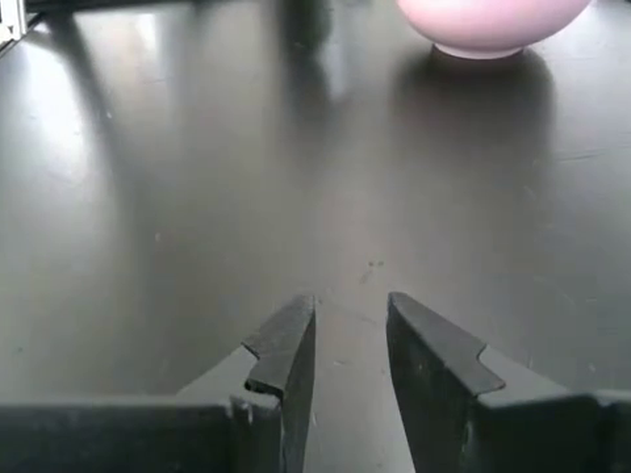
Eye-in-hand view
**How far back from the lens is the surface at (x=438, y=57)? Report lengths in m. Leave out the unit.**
0.428

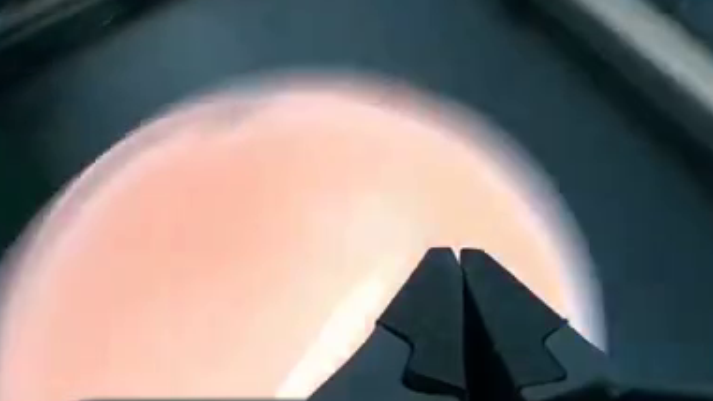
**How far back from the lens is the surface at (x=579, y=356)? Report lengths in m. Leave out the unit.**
0.067

